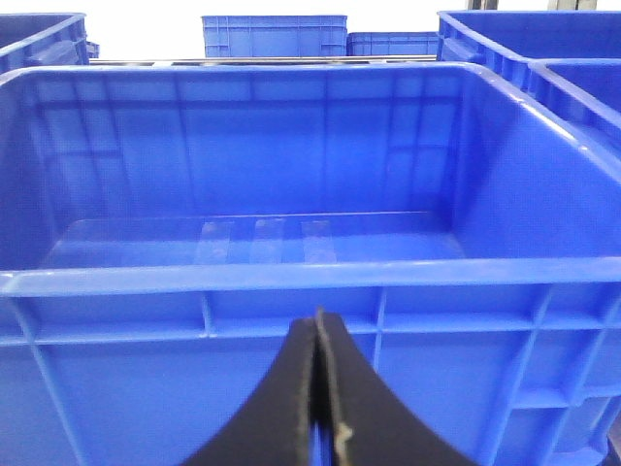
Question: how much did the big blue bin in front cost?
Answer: i can't tell its price from the photo.

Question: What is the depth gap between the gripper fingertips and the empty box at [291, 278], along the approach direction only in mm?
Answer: 53 millimeters.

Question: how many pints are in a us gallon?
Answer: 8 pints

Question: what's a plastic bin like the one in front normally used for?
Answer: storing or carrying things

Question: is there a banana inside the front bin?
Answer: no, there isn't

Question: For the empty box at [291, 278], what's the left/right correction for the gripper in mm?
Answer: Left 8 millimeters.

